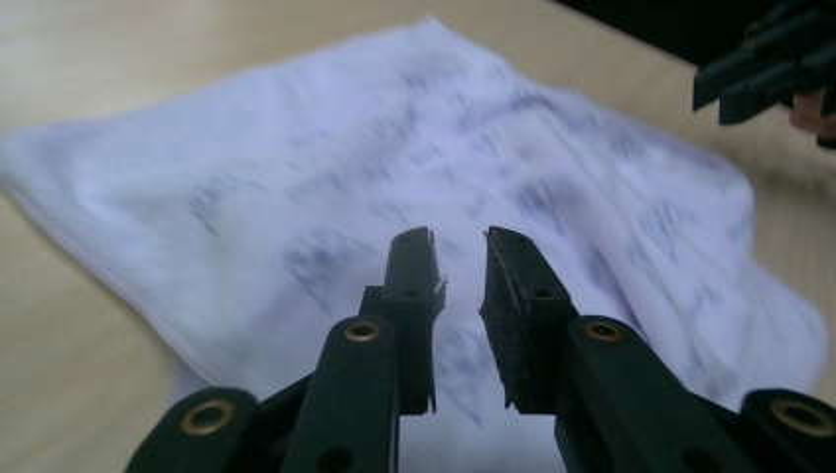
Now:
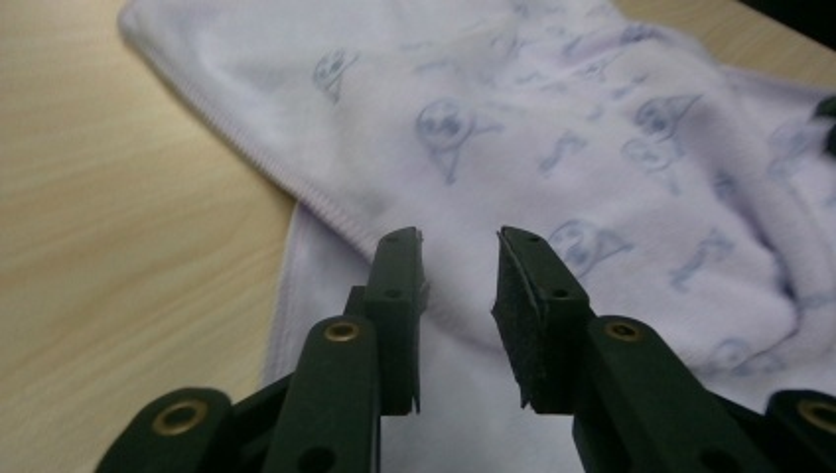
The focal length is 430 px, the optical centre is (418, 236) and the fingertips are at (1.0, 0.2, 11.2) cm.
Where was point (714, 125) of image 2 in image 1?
[585, 205]
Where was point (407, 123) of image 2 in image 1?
[289, 244]
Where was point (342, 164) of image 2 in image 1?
[216, 307]
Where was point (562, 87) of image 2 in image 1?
[453, 168]
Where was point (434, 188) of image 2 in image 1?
[311, 318]
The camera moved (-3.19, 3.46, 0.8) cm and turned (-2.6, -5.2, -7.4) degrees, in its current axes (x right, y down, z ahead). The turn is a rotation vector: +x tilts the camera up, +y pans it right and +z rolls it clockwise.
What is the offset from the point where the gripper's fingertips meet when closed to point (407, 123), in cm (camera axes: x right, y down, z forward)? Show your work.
Same point in image 1: (289, 244)
Lens distortion: small
Without the rotation = (289, 244) rotated by (2.6, 5.2, 7.4) degrees = (332, 211)
Shift in y = 211 - 123 = 88 px
Pixels from centre = 211 - 236 = -25 px
Depth = (focal length * move down - pixels from centre * move ahead) / shift = (430 * 3.46 - (-25) * 0.8) / 88 = (1487.8 - (-20)) / 88 = 1507.8 / 88 = 17.1 cm
Right of the camera = (x - centre x) * depth / focal length = (407 - 418) * 17.1 / 430 = -0.4 cm
Down from the camera = (y - centre y) * depth / focal length = (123 - 236) * 17.1 / 430 = -4.5 cm
Offset = (right, down, depth) - fingertips = (-0.4, -4.5, 17.1) - (1.0, 0.2, 11.2) = (-1.4, -4.7, 5.9) cm
Would closing now pinch that exact spot? no
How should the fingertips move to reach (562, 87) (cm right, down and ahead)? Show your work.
Same point in image 1: (453, 168)
Lens distortion: small
Without the rotation = (453, 168) rotated by (2.6, 5.2, 7.4) degrees = (503, 155)
Shift in y = 155 - 87 = 68 px
Pixels from centre = 155 - 236 = -81 px
Depth = (focal length * move down - pixels from centre * move ahead) / shift = (430 * 3.46 - (-81) * 0.8) / 68 = (1487.8 - (-64.8)) / 68 = 1552.6 / 68 = 22.8 cm
Right of the camera = (x - centre x) * depth / focal length = (562 - 418) * 22.8 / 430 = 7.6 cm
Down from the camera = (y - centre y) * depth / focal length = (87 - 236) * 22.8 / 430 = -7.9 cm
Offset = (right, down, depth) - fingertips = (7.6, -7.9, 22.8) - (1.0, 0.2, 11.2) = (6.6, -8.1, 11.6) cm
Would closing now pinch that exact spot? no
